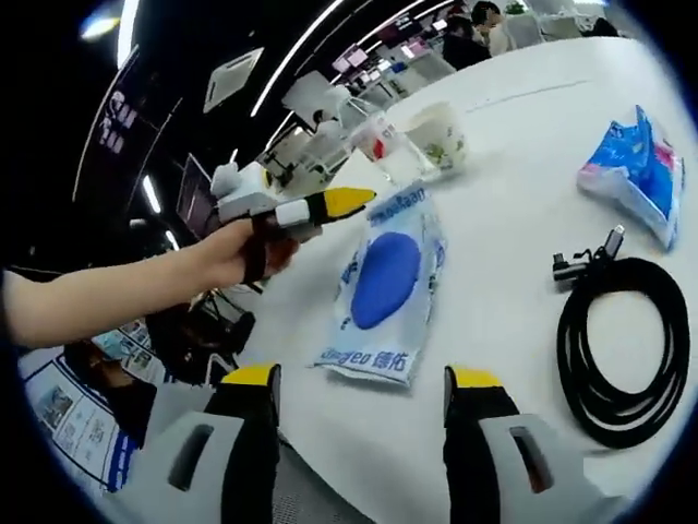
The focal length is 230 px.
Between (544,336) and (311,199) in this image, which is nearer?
(544,336)

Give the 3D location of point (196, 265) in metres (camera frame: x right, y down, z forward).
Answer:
(-0.183, 0.000, 0.213)

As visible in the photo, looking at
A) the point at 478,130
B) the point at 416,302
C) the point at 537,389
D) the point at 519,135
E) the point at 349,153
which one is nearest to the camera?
the point at 537,389

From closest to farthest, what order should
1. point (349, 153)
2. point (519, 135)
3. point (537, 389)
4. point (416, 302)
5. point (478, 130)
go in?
point (537, 389) → point (416, 302) → point (519, 135) → point (478, 130) → point (349, 153)

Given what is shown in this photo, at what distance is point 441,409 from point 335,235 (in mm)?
331

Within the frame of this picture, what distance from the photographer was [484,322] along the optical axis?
13.5 centimetres

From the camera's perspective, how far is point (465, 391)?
77 mm

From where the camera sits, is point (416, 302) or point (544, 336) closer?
point (544, 336)

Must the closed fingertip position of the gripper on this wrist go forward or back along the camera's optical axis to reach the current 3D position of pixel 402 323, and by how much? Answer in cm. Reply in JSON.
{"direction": "forward", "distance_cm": 5.2}

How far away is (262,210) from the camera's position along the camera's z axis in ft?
0.790

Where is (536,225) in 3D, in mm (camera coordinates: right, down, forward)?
(139, -32, 139)

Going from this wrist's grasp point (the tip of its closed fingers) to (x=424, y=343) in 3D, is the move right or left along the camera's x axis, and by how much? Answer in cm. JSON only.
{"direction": "right", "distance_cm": 3.7}

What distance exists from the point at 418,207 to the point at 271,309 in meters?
0.334

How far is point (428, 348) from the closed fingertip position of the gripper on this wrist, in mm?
47

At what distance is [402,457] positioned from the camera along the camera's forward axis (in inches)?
4.38

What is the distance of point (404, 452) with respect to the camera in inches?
4.49

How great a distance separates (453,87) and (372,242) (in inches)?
24.60

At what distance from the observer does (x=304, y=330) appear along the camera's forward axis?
291 millimetres

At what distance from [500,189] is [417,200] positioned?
0.095 metres

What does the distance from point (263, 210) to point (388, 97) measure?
115.24 inches

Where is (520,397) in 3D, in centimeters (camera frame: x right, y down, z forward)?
(9.0, 7.3, 8.9)

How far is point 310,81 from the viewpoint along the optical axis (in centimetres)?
389.9

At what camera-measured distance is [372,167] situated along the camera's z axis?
1.611 feet

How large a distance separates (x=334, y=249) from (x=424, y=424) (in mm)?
295

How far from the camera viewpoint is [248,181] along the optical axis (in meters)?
0.237

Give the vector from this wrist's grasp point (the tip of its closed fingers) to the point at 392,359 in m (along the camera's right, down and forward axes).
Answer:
(0.012, 0.012, 0.027)

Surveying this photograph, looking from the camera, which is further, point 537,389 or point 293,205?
point 293,205
